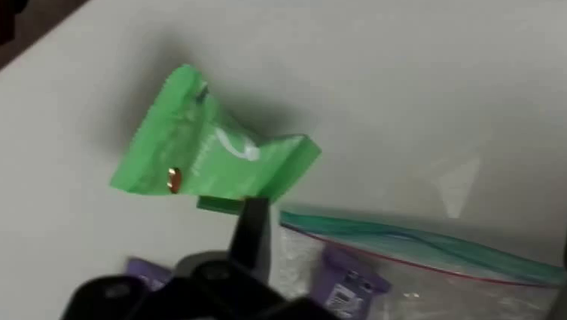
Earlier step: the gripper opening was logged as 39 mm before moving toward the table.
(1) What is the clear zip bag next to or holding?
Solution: A purple packet is in or right up against the clear zip bag.
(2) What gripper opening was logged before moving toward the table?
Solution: The logged gripper opening was 39 mm.
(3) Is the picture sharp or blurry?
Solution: The picture is somewhat blurry and low in detail.
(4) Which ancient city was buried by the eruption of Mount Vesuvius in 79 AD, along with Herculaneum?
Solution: Pompeii
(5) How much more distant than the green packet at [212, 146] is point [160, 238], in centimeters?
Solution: Point [160, 238] is farther by 7.6 cm.
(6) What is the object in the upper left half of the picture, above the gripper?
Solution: A green packet
